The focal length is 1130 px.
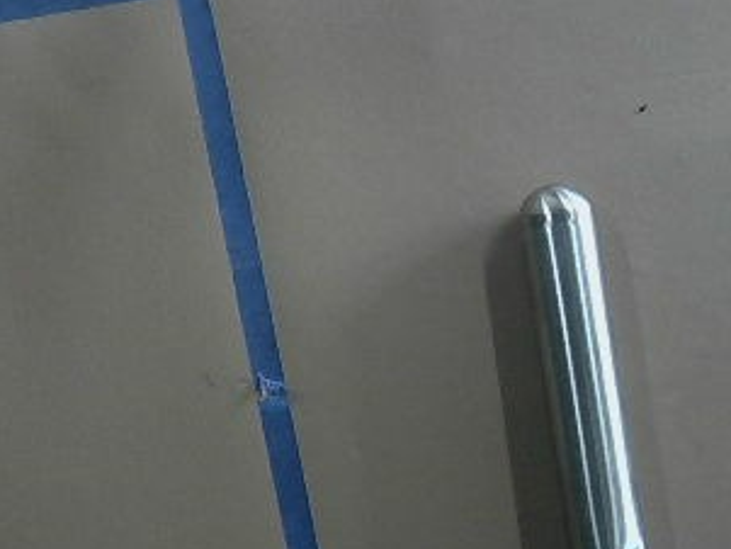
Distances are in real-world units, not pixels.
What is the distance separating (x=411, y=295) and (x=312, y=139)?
5.9cm

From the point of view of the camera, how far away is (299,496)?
365mm

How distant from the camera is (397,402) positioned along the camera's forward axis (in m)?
0.36

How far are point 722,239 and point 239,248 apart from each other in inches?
6.21

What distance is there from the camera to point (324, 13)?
14.11 inches

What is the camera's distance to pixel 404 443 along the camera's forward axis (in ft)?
1.20

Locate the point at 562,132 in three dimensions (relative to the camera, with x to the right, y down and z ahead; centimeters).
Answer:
(6.4, -4.6, 36.3)

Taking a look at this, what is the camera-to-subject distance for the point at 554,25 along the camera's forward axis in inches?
14.24

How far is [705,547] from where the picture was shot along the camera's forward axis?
0.37 metres

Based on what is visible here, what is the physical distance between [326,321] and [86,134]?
0.10m

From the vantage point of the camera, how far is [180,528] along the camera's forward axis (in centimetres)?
36.3

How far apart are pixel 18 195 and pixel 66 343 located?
4.8cm

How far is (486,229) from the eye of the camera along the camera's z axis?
0.36m

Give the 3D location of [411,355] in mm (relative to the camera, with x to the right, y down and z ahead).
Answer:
(15, 26, 364)

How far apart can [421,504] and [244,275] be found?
0.307 feet

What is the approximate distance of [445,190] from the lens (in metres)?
0.36

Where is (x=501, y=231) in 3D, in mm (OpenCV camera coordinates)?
(44, -14, 364)

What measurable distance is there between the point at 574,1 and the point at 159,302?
16.4 cm
